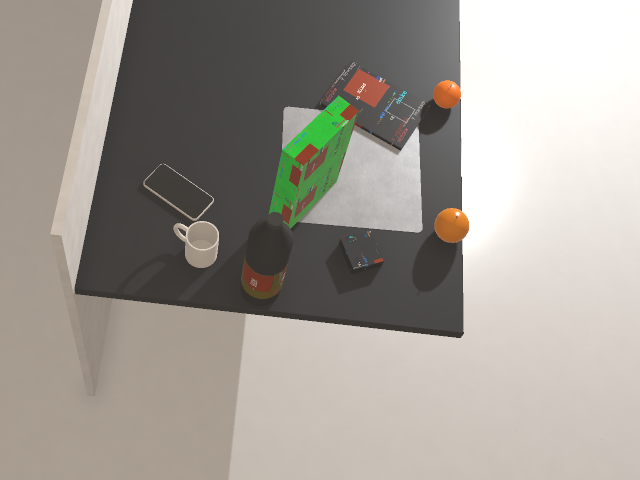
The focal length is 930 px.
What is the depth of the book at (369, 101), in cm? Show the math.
True span: about 22.8 cm
Opposite edges: (334, 82), (415, 127)
Span in pixels = sqrt((415 - 334)^2 + (127 - 82)^2) = 93 px
Depth = focal length * true span / span in pixels = 930 * 22.8 / 93 = 228.0 cm
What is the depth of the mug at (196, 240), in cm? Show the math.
True span: about 9.7 cm
Opposite edges: (195, 222), (199, 267)
Span in pixels = sqrt((199 - 195)^2 + (267 - 222)^2) = 45 px
Depth = focal length * true span / span in pixels = 930 * 9.7 / 45 = 200.5 cm
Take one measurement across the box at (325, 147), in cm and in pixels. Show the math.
True span: about 27.9 cm
Opposite edges: (270, 206), (357, 115)
Span in pixels = sqrt((357 - 270)^2 + (206 - 115)^2) = 126 px
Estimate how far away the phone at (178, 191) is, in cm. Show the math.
True span: about 15.0 cm
Opposite edges: (152, 173), (205, 210)
Span in pixels = sqrt((205 - 152)^2 + (210 - 173)^2) = 65 px
Depth = focal length * true span / span in pixels = 930 * 15.0 / 65 = 214.6 cm
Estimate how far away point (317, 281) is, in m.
2.035
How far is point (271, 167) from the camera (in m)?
2.151
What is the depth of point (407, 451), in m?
2.604
